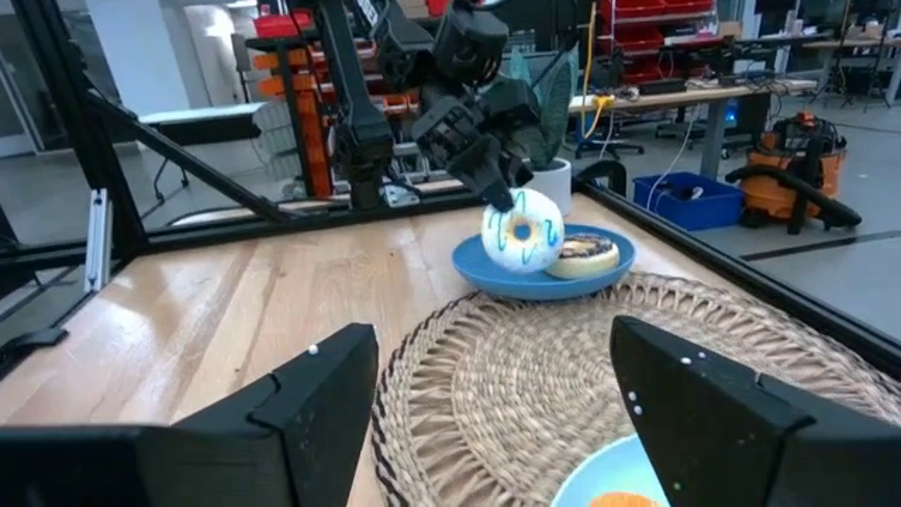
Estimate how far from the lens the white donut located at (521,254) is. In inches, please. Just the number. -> 17.5
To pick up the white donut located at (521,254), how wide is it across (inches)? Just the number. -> 3.1
